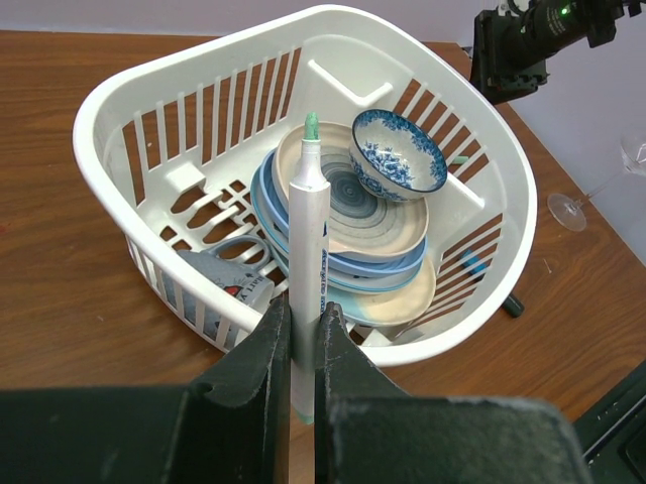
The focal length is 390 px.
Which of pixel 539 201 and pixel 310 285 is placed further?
pixel 539 201

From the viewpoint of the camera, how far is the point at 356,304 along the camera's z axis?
1.222 feet

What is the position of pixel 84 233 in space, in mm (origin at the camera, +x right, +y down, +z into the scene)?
(-240, -12, 382)

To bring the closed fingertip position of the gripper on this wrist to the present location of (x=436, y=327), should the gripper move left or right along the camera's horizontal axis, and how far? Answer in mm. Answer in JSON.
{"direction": "right", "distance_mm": 94}

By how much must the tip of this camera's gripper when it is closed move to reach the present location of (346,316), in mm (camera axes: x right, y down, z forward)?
(24, 40, 209)

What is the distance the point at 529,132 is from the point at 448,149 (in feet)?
1.133

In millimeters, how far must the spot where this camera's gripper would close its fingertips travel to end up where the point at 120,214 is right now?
147

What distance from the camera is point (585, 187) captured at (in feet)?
2.586

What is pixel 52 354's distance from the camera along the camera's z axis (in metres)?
0.322

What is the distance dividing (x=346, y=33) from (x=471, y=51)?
59.1 cm

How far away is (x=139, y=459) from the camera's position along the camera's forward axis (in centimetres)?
3.3

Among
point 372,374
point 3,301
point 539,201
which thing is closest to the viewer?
point 372,374

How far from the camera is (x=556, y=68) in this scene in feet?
2.579

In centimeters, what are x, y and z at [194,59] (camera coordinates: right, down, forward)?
(-11.3, -15.5, 32.7)

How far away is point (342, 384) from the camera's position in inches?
2.92

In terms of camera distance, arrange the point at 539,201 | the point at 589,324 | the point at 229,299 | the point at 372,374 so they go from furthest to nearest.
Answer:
the point at 539,201 → the point at 589,324 → the point at 229,299 → the point at 372,374

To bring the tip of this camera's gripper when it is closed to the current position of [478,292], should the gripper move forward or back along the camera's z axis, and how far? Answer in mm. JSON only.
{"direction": "forward", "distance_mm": 176}

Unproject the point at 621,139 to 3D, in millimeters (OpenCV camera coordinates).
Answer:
(428, -155, 571)

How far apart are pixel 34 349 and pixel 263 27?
1.158 feet

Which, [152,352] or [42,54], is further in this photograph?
[42,54]

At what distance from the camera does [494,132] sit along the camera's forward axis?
0.445 meters

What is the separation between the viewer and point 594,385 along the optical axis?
0.502 m

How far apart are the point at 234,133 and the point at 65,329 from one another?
0.894ft

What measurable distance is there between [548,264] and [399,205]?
29.5 centimetres

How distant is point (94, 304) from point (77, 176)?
0.147m

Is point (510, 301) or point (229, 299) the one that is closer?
point (229, 299)

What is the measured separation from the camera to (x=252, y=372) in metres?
0.081
